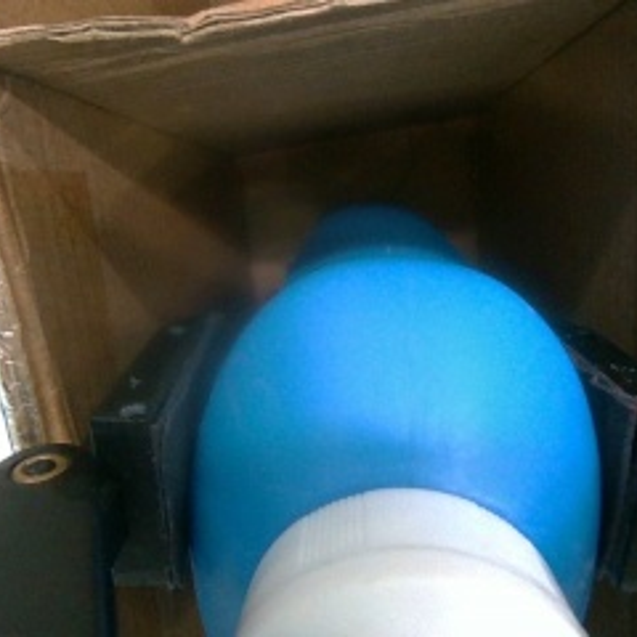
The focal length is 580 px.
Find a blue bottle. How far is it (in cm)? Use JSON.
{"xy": [396, 383], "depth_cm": 6.7}
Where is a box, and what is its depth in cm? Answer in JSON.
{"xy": [86, 147], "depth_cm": 8.5}
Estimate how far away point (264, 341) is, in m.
0.075
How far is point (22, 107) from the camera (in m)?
0.069
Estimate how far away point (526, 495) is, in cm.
6.6
